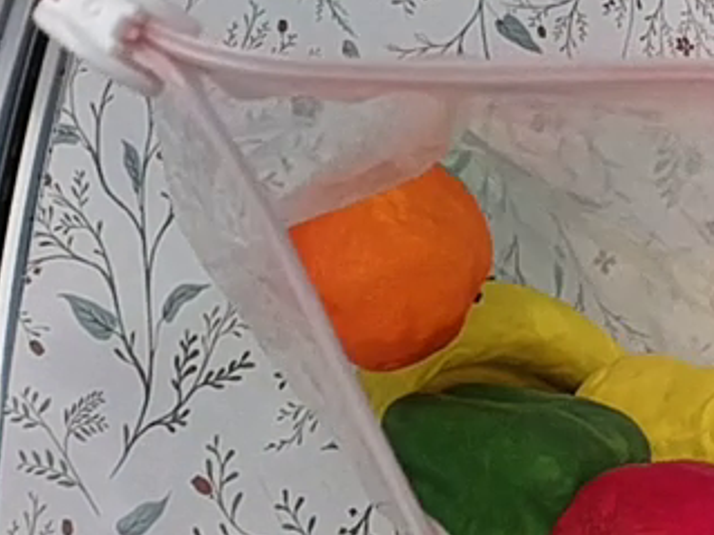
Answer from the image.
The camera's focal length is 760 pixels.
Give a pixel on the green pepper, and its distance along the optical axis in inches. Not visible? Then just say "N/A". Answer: (504, 466), 8.1 inches
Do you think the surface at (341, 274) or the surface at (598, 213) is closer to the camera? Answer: the surface at (341, 274)
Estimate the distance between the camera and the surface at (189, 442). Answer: about 13.9 inches
